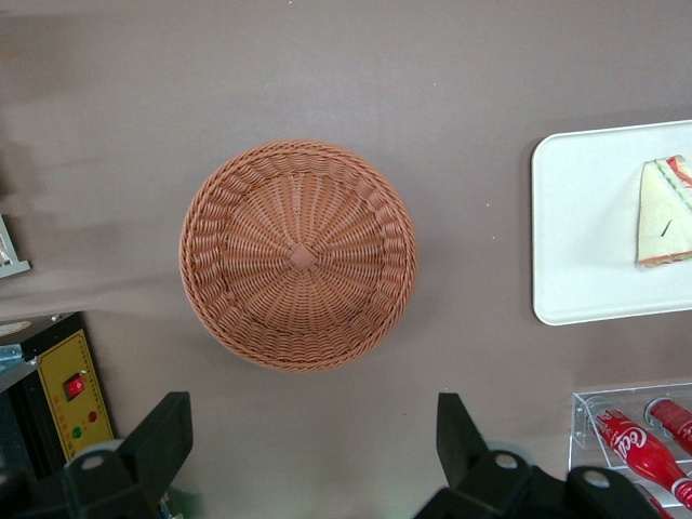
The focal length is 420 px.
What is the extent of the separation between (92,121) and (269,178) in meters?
0.234

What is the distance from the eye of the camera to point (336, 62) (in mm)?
521

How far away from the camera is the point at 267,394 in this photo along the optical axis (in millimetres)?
615

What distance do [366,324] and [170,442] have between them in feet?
1.426

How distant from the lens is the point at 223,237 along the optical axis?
54.9cm

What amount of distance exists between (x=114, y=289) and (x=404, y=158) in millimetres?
432

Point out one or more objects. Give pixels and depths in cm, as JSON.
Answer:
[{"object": "sandwich", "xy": [661, 217], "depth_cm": 57.6}, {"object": "tray", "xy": [584, 238], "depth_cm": 57.9}, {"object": "basket", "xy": [296, 253], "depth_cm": 56.1}]

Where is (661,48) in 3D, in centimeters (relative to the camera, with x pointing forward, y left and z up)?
(53.1, -39.6, 27.5)

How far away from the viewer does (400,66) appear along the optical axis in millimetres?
524

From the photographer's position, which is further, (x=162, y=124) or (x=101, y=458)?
(x=162, y=124)

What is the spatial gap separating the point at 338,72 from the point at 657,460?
24.52 inches

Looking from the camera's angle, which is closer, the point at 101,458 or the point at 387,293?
the point at 101,458

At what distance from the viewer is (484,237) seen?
0.576 m

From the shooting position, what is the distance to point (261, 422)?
0.624m

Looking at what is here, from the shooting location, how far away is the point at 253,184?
1.740ft

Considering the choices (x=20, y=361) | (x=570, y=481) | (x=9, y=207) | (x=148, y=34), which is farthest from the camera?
(x=9, y=207)

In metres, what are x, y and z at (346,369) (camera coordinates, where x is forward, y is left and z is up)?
(0.611, 0.004, -0.152)

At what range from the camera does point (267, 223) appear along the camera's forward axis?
55.2 cm
